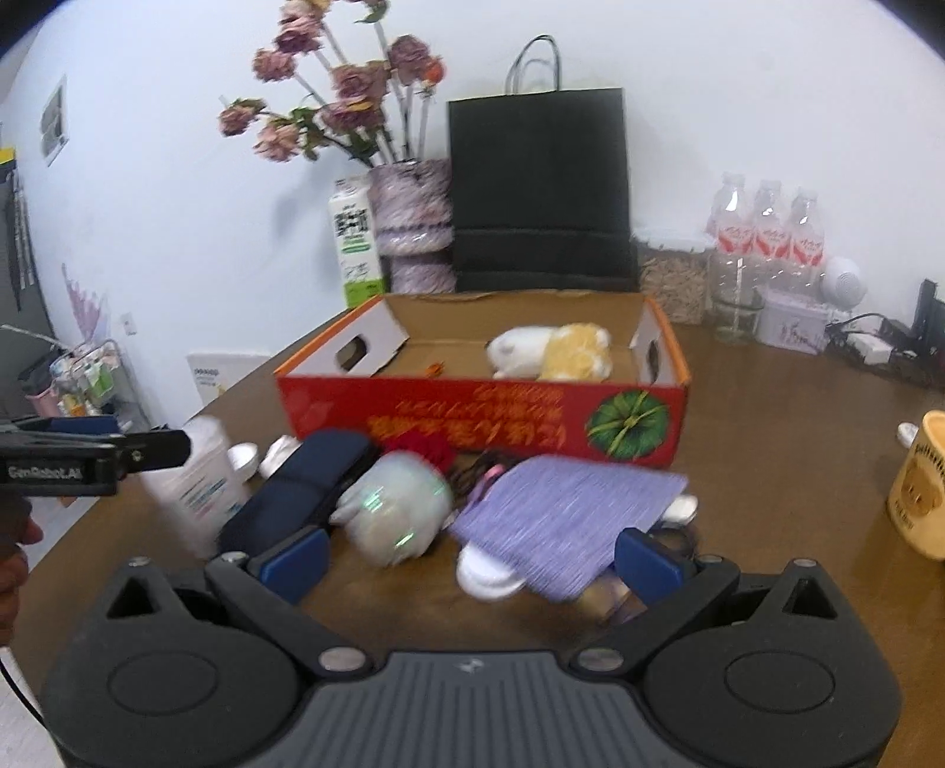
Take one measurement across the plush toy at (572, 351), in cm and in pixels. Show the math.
Actual size ≈ 6.1 cm
Endpoints: (544, 351), (609, 353)
Apparent size = √((609 - 544)² + (353 - 351)²) = 65 px
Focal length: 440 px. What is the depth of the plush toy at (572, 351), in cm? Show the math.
Distance = focal length · actual size / apparent size = 440 · 6.1 / 65 = 41.3 cm
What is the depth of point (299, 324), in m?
0.944
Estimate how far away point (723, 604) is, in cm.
7.4
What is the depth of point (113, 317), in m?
1.255
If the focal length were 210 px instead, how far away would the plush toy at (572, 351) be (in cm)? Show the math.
Distance = focal length · actual size / apparent size = 210 · 6.1 / 65 = 19.7 cm
